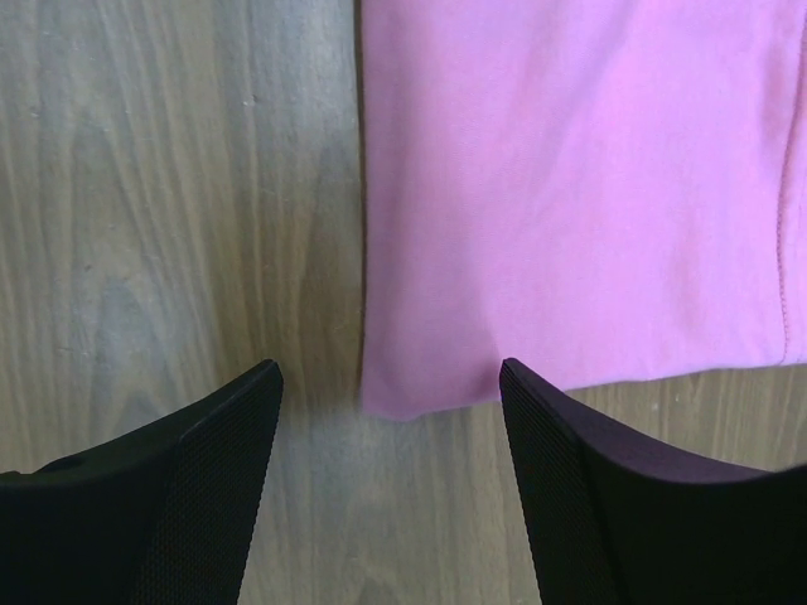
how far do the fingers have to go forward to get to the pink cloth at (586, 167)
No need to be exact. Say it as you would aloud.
Two inches.
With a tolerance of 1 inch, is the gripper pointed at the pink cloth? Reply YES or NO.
NO.
